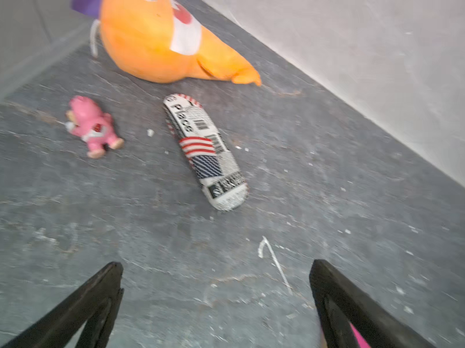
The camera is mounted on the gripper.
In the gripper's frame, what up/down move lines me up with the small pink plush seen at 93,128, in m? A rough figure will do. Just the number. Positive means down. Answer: -0.03
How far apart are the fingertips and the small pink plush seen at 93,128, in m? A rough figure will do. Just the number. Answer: 0.19
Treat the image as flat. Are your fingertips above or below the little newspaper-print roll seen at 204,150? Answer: below
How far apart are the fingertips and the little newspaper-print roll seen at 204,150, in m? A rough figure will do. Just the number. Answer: 0.16
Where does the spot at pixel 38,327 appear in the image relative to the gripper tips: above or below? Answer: below
